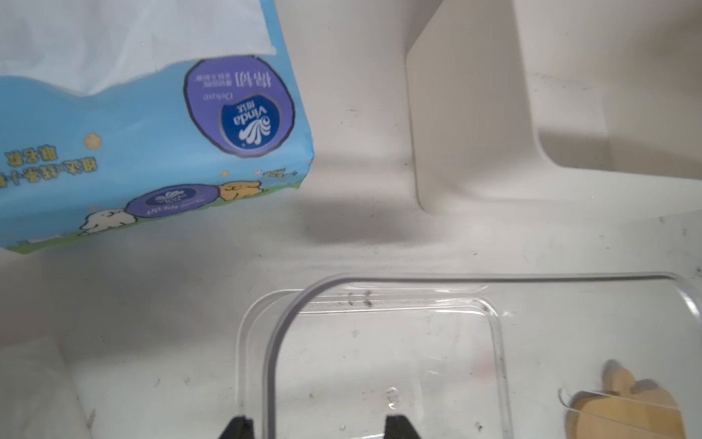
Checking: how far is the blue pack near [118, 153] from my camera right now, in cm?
11.9 cm
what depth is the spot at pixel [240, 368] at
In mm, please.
173 mm
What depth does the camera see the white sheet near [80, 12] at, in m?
0.120 m
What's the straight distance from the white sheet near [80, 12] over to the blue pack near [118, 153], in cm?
5.0 cm
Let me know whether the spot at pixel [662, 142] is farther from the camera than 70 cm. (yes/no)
no
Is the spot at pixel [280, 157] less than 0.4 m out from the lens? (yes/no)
yes
